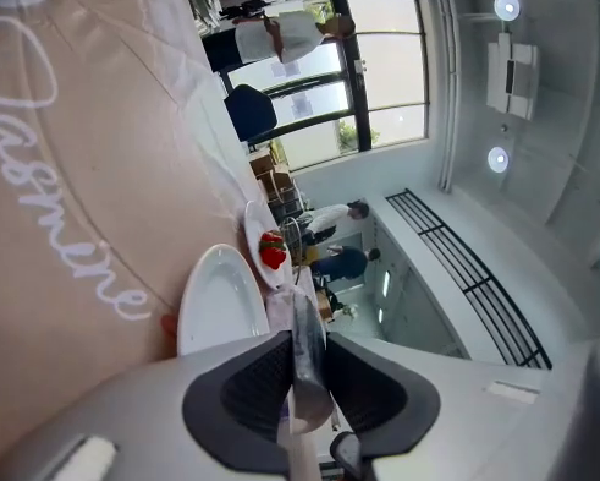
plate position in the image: column 216, row 302
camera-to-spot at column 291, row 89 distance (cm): 291
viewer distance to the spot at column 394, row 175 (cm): 412
